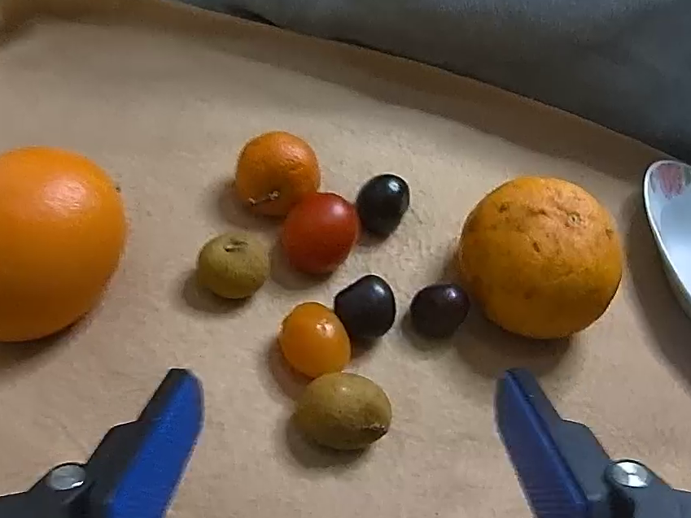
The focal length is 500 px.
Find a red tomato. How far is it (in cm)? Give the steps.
Position in the image: (320, 231)
Endpoints: (292, 269), (345, 199)
Size in pixels = sqrt((345 - 292)**2 + (269 - 199)**2) = 88 px
Real size ~ 3.5 cm
Distance from the camera = focal length * real size / size in pixels = 500 * 3.5 / 88 = 19.9 cm
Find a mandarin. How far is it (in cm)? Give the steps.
Position in the image: (277, 172)
Endpoints: (239, 202), (309, 145)
Size in pixels = sqrt((309 - 239)**2 + (202 - 145)**2) = 90 px
Real size ~ 3.8 cm
Distance from the camera = focal length * real size / size in pixels = 500 * 3.8 / 90 = 21.1 cm
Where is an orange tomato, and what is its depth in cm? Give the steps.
Position in the image: (313, 341)
Endpoints: (278, 352), (344, 330)
Size in pixels = sqrt((344 - 278)**2 + (352 - 330)**2) = 70 px
Real size ~ 2.5 cm
Distance from the camera = focal length * real size / size in pixels = 500 * 2.5 / 70 = 17.9 cm
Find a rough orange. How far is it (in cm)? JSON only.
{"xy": [540, 258], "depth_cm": 18.0}
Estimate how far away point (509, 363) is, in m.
0.20
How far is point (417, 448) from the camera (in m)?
0.17
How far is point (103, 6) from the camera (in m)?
0.26
